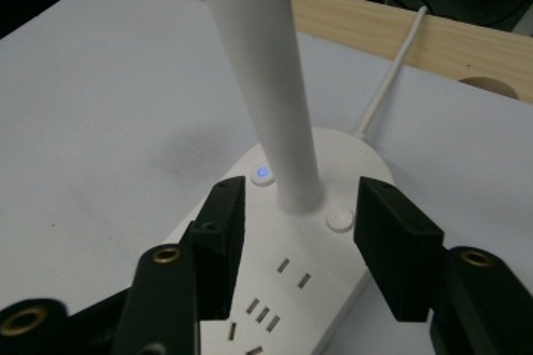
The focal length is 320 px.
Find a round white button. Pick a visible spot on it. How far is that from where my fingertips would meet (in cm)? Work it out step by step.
Where the fingertips would meet: pixel (294, 196), depth ≈ 11.2 cm
Round white button: pixel (339, 218), depth ≈ 16.4 cm
Ahead = object depth − fingertip depth = 16.4 − 11.2 = 5.2 cm
Right of the fingertips ≈ 2.7 cm
Down from the fingertips ≈ 1.4 cm
Distance = √(ahead² + right² + down²) = √(5.2² + 2.7² + 1.4²) = 6.0 cm
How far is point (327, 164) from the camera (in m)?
0.18
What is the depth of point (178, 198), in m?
0.23
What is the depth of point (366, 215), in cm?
9.3
